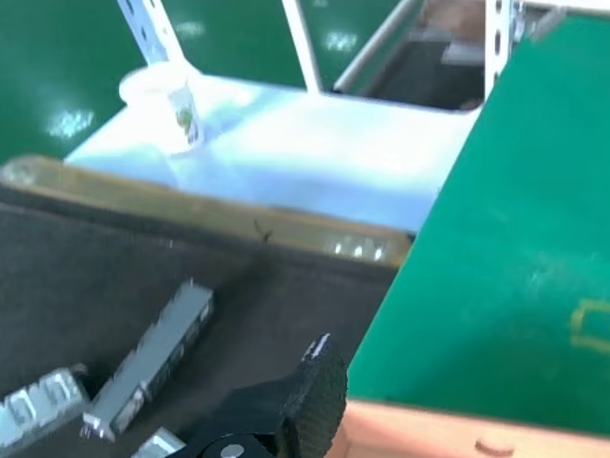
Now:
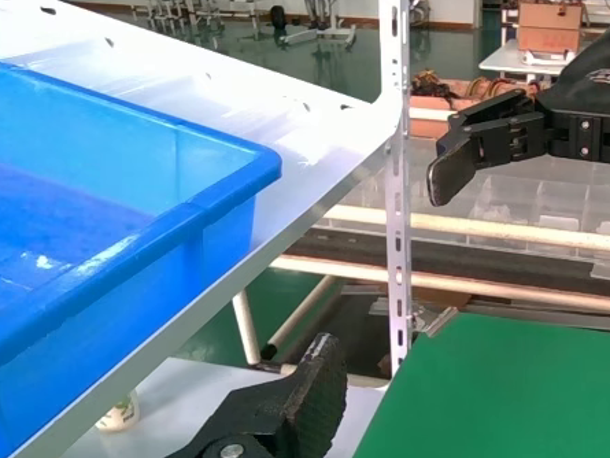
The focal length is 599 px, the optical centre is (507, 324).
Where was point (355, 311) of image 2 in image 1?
[426, 60]
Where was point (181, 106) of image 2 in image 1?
out of view
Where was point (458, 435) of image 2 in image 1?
[579, 144]
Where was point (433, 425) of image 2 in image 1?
[548, 133]
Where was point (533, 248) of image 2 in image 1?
out of view
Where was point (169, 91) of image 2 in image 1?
out of view
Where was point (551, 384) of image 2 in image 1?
out of view
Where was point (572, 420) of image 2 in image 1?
out of view
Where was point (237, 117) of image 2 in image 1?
out of view
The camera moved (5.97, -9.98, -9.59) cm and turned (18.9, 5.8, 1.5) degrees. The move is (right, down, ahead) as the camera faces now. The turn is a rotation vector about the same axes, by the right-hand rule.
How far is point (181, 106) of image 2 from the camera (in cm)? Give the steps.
Same point in image 1: out of view, so can't triangulate
Depth ≈ 43.4 cm
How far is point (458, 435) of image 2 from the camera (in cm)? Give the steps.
Same point in image 1: (579, 144)
Lens distortion: small
Corrected for the turn = (579, 144) rotated by (-18.9, -5.8, -1.5) degrees = (514, 346)
Disparity in y = 346 - 435 = -89 px
Pixels from centre = 346 - 324 = 22 px
Depth = (focal length × move down - pixels from centre × move ahead) / disparity = (599 × (-9.98) - 22 × (-9.59)) / (-89) = (-5978.02 - (-210.98)) / (-89) = -5767.04 / (-89) = 64.8 cm
